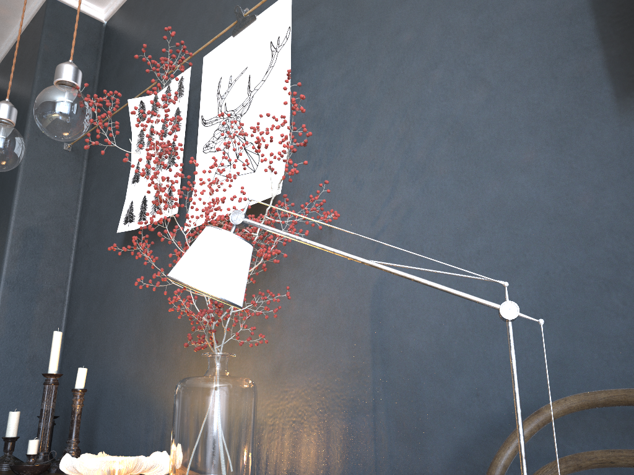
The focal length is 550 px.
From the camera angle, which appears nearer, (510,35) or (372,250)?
(510,35)

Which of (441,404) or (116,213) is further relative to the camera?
(116,213)

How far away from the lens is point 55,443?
7.74ft

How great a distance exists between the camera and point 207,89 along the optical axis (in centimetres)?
183

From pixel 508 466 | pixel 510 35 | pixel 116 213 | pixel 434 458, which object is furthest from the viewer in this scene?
pixel 116 213

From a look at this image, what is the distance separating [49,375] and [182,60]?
3.51 ft

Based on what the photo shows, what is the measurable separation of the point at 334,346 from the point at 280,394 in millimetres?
221

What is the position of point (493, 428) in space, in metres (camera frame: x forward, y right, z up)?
(1.00, 0.32, -0.33)

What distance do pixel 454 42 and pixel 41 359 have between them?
219cm

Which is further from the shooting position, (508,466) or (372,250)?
(372,250)

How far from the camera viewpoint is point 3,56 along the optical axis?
3.32 metres

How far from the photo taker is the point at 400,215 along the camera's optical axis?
1255 mm

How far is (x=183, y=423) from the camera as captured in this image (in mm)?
1122

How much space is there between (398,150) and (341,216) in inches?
8.7

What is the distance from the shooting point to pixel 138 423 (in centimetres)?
190

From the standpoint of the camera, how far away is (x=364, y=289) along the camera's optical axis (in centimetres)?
129

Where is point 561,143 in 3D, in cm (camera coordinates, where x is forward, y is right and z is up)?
(102, 45, 19)

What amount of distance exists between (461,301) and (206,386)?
0.55 meters

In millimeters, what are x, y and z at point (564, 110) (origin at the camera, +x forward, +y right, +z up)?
(1023, 462, 253)

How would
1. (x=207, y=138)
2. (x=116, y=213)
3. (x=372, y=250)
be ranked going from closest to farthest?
(x=372, y=250)
(x=207, y=138)
(x=116, y=213)

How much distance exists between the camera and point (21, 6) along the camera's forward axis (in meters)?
2.98

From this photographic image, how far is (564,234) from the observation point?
0.98 meters

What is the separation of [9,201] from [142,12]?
1101mm
